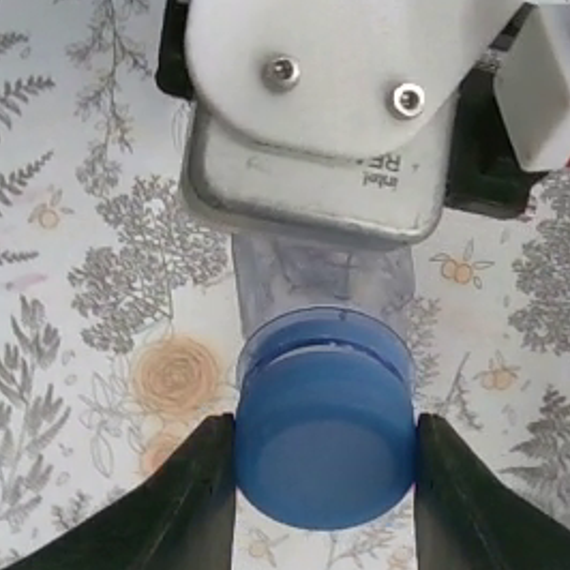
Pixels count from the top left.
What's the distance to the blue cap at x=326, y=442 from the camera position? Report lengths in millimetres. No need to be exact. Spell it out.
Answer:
One hundred thirty-seven millimetres
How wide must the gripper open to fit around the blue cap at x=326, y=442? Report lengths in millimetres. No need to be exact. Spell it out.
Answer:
Thirty millimetres
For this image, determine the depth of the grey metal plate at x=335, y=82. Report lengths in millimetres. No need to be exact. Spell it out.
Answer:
One hundred twenty-seven millimetres
